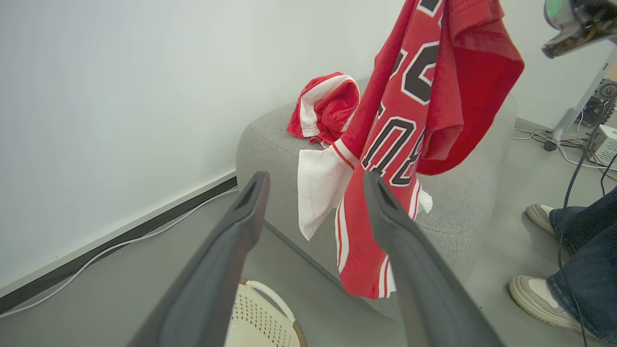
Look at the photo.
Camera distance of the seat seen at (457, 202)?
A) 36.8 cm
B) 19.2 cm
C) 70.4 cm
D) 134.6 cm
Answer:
A) 36.8 cm
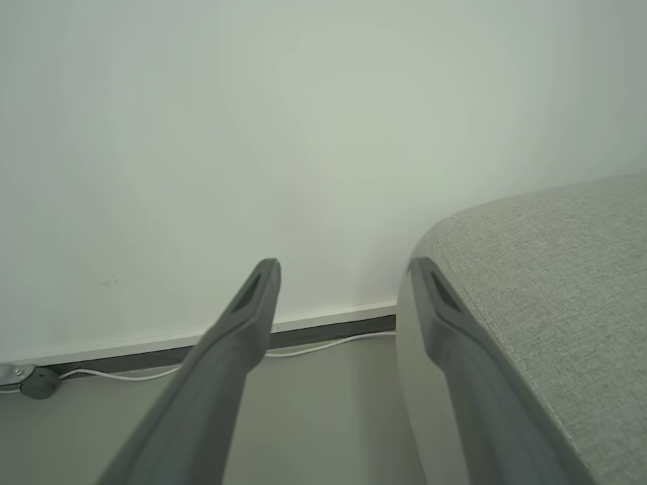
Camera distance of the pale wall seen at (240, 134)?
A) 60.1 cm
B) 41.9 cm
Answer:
B) 41.9 cm
